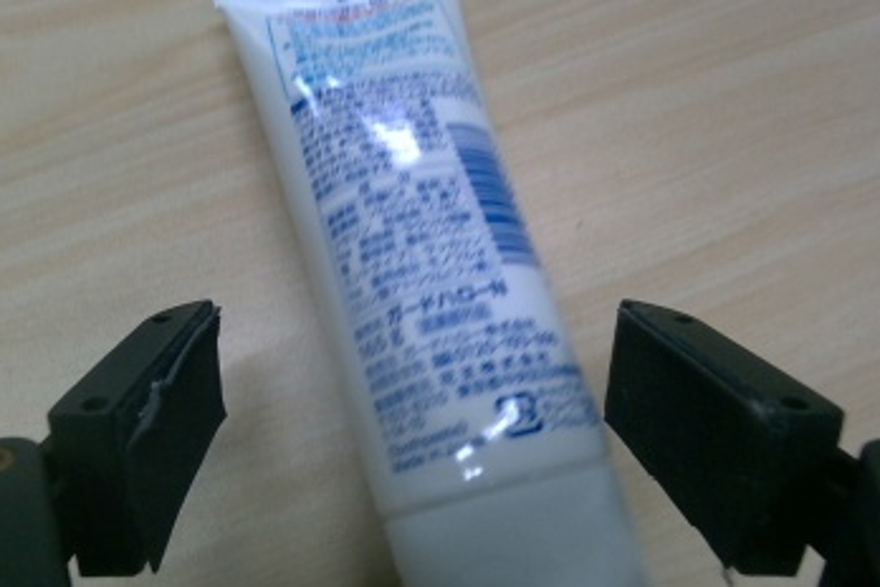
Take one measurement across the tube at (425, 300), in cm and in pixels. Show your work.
Physical size ≈ 3.8 cm
Edge pixels: (331, 331), (541, 264)
Size in the image = √((541 - 331)² + (331 - 264)²) = 220 px
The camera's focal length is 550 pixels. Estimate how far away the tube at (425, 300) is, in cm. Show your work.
Depth = focal length · physical size / size in the image = 550 · 3.8 / 220 = 9.5 cm
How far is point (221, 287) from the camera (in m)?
0.124
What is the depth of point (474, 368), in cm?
8.2
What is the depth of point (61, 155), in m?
0.131
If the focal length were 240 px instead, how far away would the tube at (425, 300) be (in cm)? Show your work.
Depth = focal length · physical size / size in the image = 240 · 3.8 / 220 = 4.1 cm
